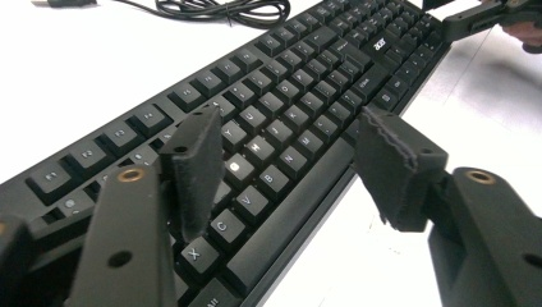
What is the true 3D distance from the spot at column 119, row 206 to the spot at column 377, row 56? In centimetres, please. 24.9
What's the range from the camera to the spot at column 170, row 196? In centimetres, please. 8.0
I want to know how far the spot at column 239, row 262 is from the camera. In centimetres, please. 13.4
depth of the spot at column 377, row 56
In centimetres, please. 25.1
